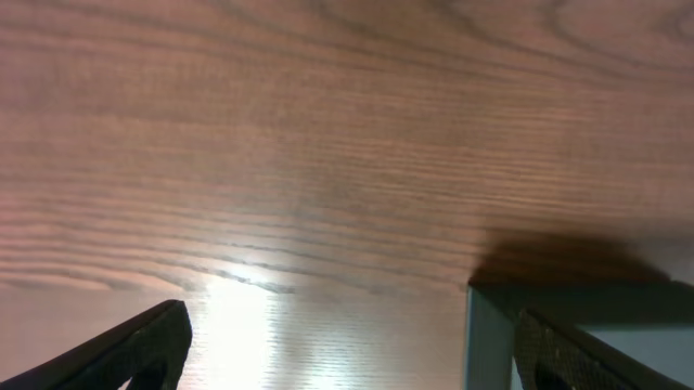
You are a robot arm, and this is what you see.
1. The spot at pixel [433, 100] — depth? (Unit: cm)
Its depth is about 29.0 cm.
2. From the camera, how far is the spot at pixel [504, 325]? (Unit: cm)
Somewhere near 25.5 cm.
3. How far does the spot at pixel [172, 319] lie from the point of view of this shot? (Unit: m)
Estimated at 0.088 m.
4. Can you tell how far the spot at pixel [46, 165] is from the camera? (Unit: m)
About 0.277 m.
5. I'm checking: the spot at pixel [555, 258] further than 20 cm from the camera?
Yep
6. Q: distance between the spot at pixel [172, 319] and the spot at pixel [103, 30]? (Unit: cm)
The distance is about 27.8 cm.
